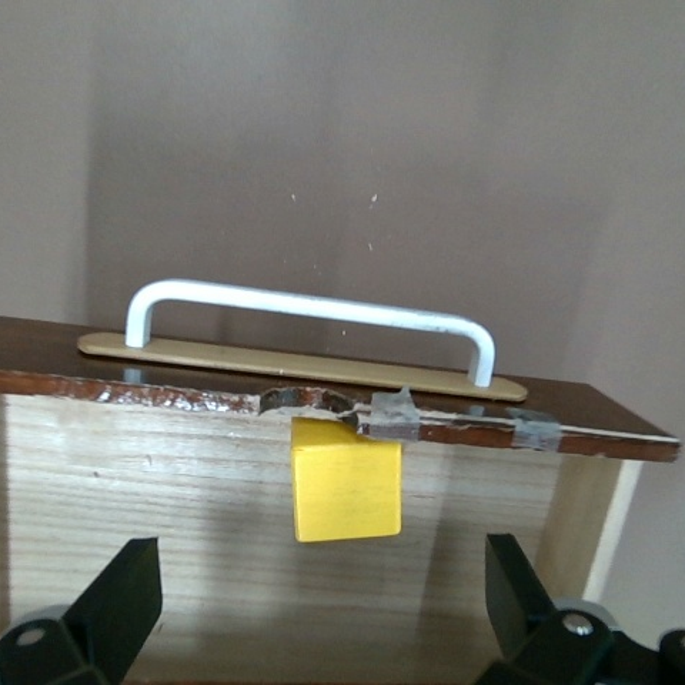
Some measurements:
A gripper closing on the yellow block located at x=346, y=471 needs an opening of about 0.046 meters.
